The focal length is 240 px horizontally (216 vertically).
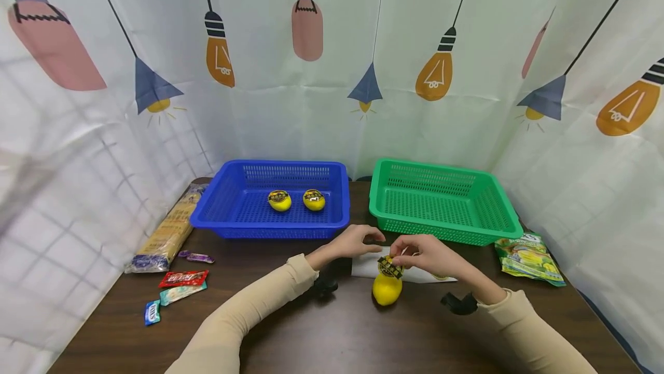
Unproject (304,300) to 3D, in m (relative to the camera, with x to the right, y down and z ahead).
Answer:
(-0.078, 0.264, 0.502)

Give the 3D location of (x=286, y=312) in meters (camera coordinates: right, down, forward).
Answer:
(-0.115, 0.287, 0.495)

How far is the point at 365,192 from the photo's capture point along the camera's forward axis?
29.44 inches

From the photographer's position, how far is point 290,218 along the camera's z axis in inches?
26.15

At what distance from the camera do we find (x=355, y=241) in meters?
0.496

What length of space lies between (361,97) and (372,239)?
16.05 inches

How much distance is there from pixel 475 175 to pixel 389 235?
1.066 feet

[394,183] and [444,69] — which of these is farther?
[394,183]

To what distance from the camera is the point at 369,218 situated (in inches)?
28.17

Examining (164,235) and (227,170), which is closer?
(164,235)

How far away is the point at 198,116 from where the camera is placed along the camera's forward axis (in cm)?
68.0

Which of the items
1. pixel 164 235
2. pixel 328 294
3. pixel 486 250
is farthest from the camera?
pixel 486 250

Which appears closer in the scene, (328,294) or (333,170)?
(328,294)

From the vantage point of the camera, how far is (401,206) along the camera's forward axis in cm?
72.4

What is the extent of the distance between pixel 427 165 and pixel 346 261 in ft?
1.335

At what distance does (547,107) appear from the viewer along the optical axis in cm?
66.3

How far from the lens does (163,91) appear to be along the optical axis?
1.936 feet

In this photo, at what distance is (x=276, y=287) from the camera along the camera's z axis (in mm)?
407

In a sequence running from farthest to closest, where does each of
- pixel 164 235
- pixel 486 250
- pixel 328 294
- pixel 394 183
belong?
pixel 394 183, pixel 486 250, pixel 164 235, pixel 328 294

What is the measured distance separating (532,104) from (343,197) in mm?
626

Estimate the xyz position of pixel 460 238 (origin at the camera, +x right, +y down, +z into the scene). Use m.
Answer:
(0.292, 0.139, 0.589)

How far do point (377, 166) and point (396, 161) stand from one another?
7.3cm

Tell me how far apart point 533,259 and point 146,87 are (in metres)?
0.990
